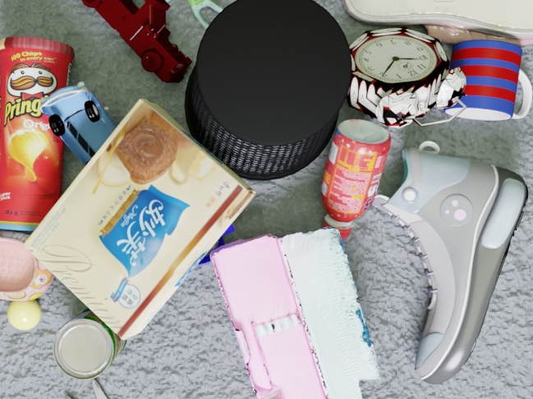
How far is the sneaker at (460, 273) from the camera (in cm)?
85.8
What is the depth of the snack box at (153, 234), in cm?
79.9
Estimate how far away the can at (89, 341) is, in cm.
84.8
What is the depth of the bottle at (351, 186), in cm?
84.7
